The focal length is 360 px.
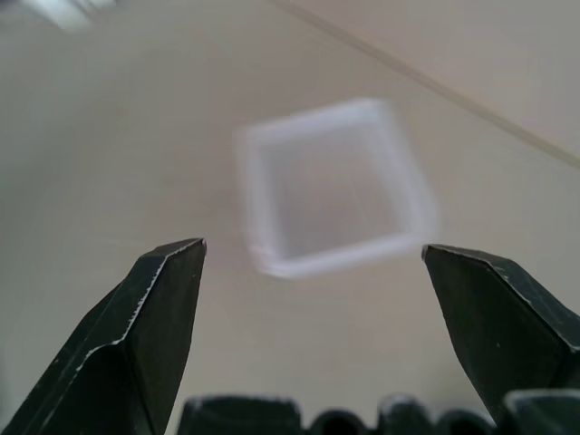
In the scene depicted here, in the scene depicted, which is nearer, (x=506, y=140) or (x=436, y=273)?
(x=436, y=273)

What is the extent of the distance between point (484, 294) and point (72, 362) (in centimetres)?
7.9

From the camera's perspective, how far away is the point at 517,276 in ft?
0.23

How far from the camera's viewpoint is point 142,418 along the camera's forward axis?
6.4 centimetres

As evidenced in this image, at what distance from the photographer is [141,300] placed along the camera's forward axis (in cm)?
6.5

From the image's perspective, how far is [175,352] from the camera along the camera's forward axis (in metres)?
0.08

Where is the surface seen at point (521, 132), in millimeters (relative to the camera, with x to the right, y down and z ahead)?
(193, -68, 288)

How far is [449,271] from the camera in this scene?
9.0cm

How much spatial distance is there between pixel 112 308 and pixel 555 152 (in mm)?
327

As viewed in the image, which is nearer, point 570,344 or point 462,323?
point 570,344

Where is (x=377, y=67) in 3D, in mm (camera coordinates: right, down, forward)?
(92, -147, 352)

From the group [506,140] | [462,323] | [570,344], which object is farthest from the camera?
[506,140]

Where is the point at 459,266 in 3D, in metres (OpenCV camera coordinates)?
(0.042, 0.012, 0.086)

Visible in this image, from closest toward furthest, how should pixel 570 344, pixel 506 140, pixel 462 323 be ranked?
pixel 570 344, pixel 462 323, pixel 506 140

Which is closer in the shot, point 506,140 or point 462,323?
point 462,323

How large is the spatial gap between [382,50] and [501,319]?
0.35 metres

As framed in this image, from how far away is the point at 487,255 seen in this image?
0.268 feet

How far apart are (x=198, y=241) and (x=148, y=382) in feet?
0.13

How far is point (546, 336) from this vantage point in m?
0.06

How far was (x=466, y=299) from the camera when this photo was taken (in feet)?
0.27

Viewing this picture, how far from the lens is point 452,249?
0.302 ft

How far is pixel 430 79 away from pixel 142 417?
0.35 m

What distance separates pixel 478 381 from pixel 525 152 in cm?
26.2
